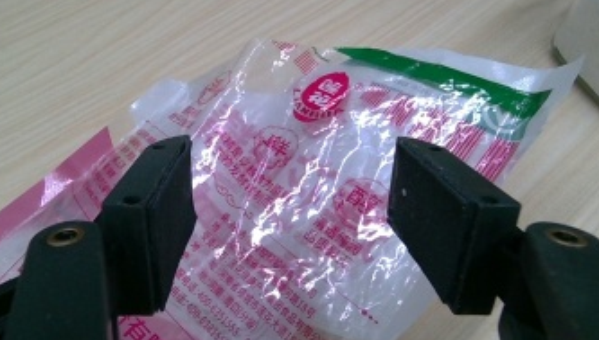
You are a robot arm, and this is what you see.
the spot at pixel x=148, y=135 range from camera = 16.4 centimetres
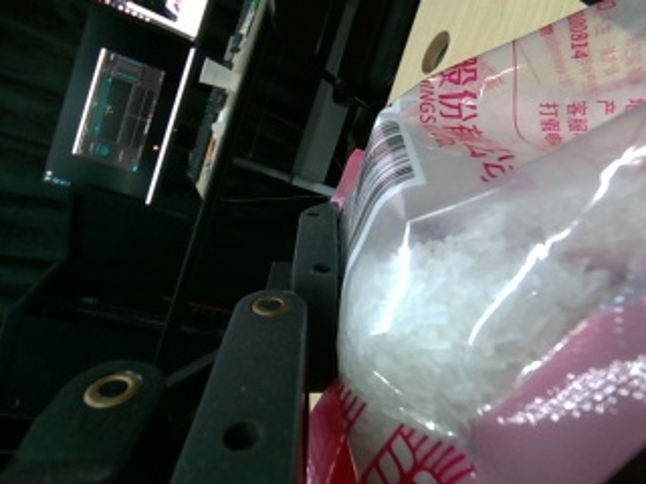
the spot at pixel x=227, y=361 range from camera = 6.6 centimetres
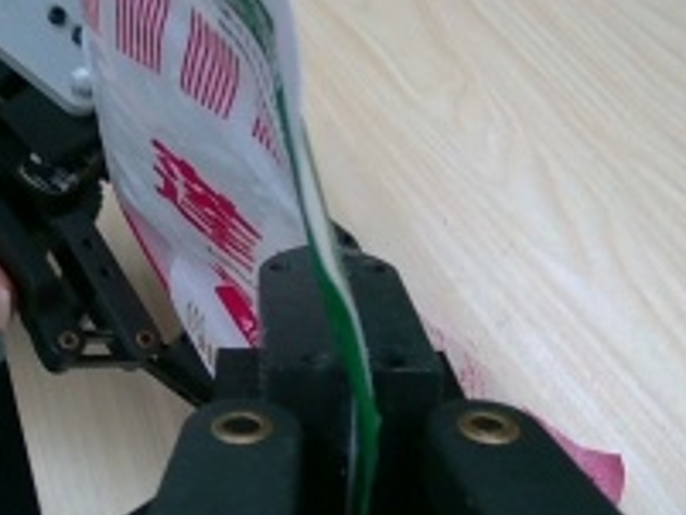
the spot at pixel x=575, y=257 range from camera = 32.2 centimetres
